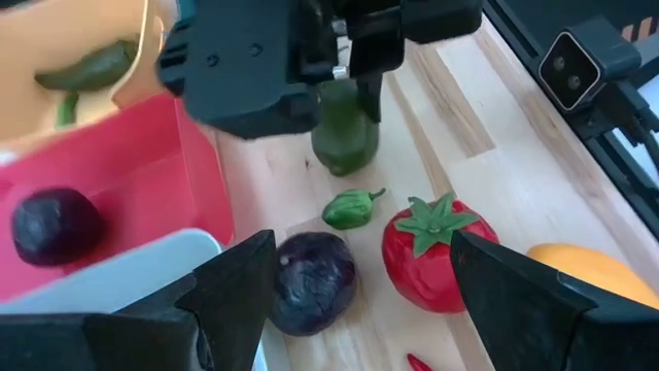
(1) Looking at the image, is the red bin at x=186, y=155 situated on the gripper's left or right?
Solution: left
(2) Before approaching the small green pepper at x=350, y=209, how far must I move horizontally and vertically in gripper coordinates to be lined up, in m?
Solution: 0.002 m to the right, 0.042 m down
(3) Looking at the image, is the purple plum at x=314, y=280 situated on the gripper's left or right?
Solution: left
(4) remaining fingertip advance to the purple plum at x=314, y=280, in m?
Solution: about 0.067 m
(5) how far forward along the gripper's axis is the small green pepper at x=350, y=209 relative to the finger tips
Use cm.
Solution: about 12.7 cm
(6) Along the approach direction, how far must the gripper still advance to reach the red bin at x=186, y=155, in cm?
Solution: about 13.1 cm
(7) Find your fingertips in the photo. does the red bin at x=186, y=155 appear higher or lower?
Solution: higher
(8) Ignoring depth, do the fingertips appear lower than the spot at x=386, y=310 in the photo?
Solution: no
